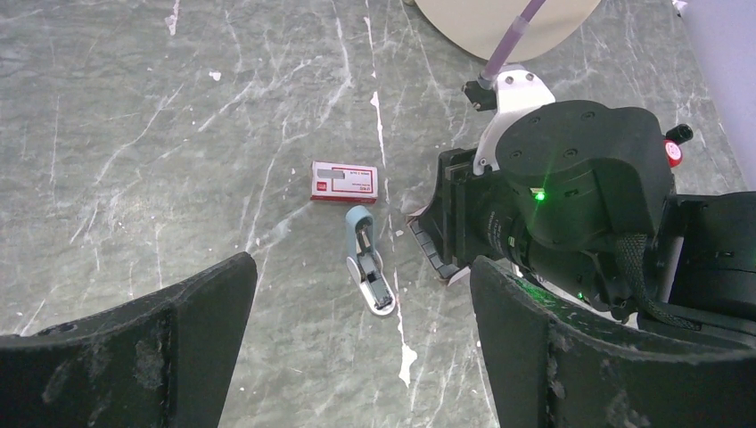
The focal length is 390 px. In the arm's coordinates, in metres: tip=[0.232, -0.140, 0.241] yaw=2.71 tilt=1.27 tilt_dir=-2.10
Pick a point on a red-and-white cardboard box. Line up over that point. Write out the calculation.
Red-and-white cardboard box: pixel (345, 183)
Spot straight below the gripper: (297, 320)
Gap right in the image ≈ 0.036 m
Gap up in the image ≈ 0.137 m
Image right, in the arm's axes = (cos(yaw), sin(yaw)) = (cos(2.71), sin(2.71)) = (-0.908, 0.418)
Image up, in the arm's axes = (-sin(yaw), cos(yaw)) = (-0.418, -0.908)
Move = gap right × image right + gap up × image up = 0.036 × (-0.908, 0.418) + 0.137 × (-0.418, -0.908) = (-0.090, -0.109) m
New position = tip + move = (0.232, -0.140) + (-0.090, -0.109) = (0.142, -0.249) m
Length of the move = √((-0.090)² + (-0.109)²) = 0.141 m
Lined up before the move (within 0.02 m)? 0.141 ≥ 0.02, so no
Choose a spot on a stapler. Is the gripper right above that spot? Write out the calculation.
Stapler: pixel (363, 258)
Spot straight below the gripper: (297, 320)
Gap right in the image ≈ 0.056 m
Gap up in the image ≈ 0.059 m
Image right, in the arm's axes = (cos(yaw), sin(yaw)) = (cos(2.71), sin(2.71)) = (-0.908, 0.418)
Image up, in the arm's axes = (-sin(yaw), cos(yaw)) = (-0.418, -0.908)
Move = gap right × image right + gap up × image up = 0.056 × (-0.908, 0.418) + 0.059 × (-0.418, -0.908) = (-0.076, -0.030) m
New position = tip + move = (0.232, -0.140) + (-0.076, -0.030) = (0.156, -0.170) m
Length of the move = √((-0.076)² + (-0.030)²) = 0.082 m
Lined up (within 0.02 m)? 0.082 ≥ 0.02, so no
